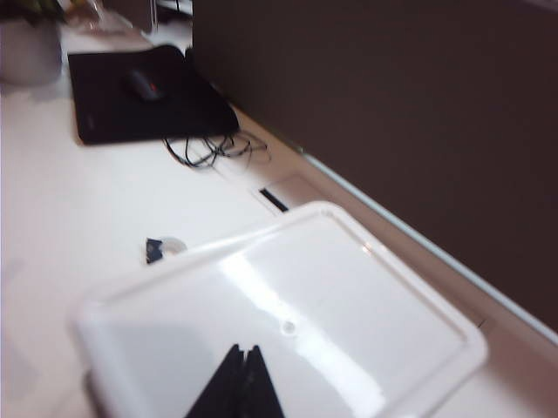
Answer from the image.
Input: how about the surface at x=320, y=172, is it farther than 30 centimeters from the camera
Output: yep
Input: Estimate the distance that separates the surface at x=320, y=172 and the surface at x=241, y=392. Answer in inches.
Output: approximately 26.2 inches
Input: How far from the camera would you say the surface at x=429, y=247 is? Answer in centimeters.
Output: approximately 62.4 centimeters
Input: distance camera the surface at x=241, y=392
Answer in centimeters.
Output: approximately 9.0 centimeters
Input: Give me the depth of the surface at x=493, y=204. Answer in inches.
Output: approximately 19.8 inches
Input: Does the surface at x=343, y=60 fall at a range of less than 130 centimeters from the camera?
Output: yep
